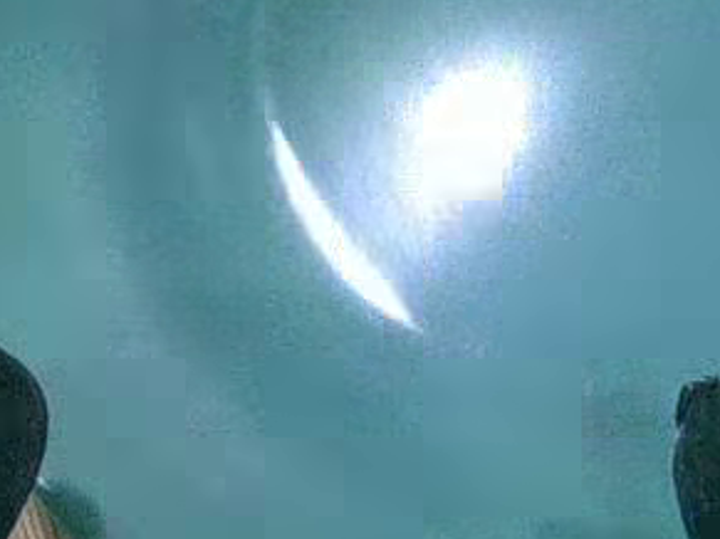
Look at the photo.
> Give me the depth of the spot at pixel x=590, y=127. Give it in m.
~0.141 meters
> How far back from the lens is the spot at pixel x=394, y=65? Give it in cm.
~15.5 centimeters
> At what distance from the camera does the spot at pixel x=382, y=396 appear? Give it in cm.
~12.4 centimeters
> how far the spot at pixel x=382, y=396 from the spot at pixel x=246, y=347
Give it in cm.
~1.8 centimeters
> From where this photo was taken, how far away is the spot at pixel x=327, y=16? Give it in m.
~0.161 meters
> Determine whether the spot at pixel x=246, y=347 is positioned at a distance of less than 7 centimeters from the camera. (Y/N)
N
